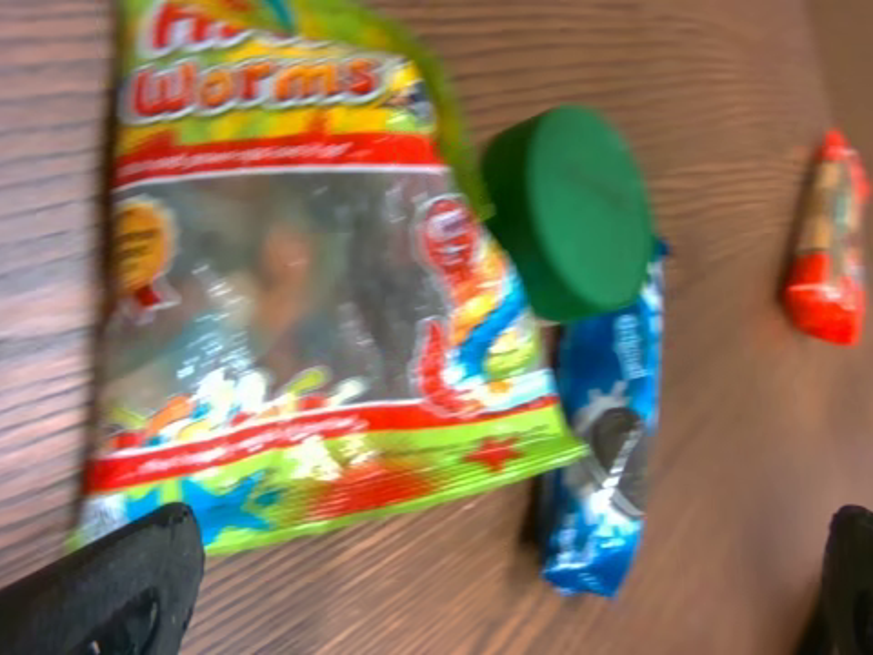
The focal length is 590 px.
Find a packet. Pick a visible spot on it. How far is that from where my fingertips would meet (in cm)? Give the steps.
Where the fingertips would meet: at (497, 538), depth ≈ 9.5 cm
Packet: at (326, 384), depth ≈ 16.3 cm
Ahead = object depth - fingertip depth = 16.3 - 9.5 = 6.8 cm
Right of the fingertips ≈ -4.8 cm
Down from the fingertips ≈ -1.8 cm
Straight-line distance = sqrt(ahead^2 + right^2 + down^2) = sqrt(6.8^2 + (-4.8)^2 + (-1.8)^2) = 8.5 cm
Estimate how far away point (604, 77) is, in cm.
36.7
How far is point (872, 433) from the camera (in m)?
0.686
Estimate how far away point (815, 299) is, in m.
0.508
